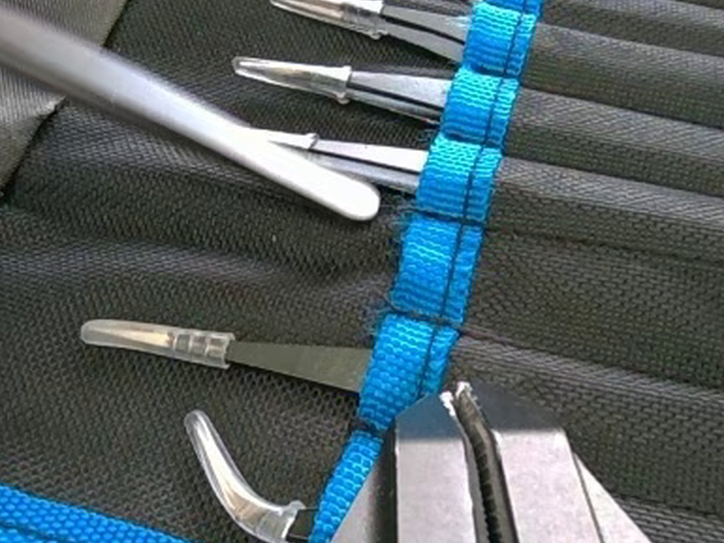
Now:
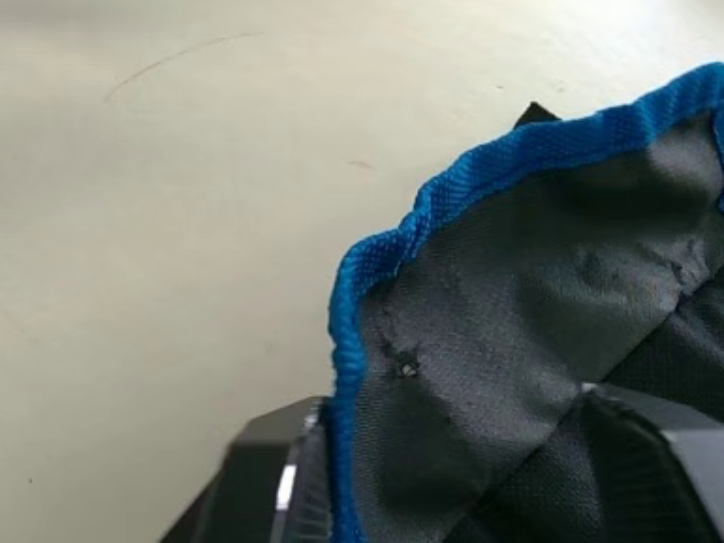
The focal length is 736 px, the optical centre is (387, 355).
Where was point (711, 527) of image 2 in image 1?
on the gripper
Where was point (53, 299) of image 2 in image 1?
out of view
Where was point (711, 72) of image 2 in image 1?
out of view
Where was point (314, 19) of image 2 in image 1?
out of view
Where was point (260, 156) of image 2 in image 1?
out of view
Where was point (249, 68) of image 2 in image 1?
out of view
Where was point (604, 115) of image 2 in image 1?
out of view
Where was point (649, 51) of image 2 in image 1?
out of view
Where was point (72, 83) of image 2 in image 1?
out of view
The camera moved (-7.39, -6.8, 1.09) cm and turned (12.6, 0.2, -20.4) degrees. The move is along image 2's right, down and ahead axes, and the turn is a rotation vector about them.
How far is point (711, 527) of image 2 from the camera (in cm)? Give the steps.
Match in image 1: it moves with the camera, so can't triangulate
Depth ~ 6.3 cm
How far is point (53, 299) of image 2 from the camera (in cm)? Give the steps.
Match in image 1: out of view, so can't triangulate
Depth ~ 13.7 cm
